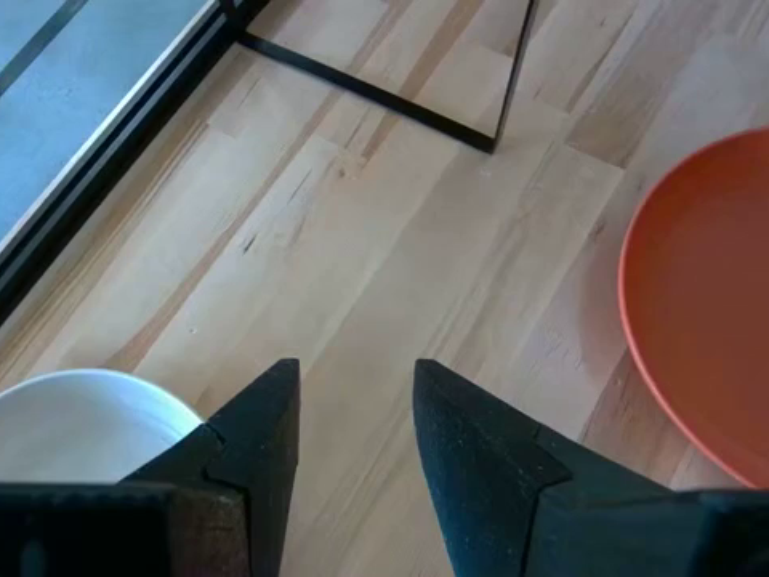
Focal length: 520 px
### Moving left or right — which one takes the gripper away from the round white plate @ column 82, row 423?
Right.

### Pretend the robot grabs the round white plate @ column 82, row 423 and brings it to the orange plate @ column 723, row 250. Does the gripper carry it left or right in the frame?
Right.

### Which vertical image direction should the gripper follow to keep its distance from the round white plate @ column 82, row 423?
Up.

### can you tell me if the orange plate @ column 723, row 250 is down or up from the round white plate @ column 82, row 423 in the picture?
Up.

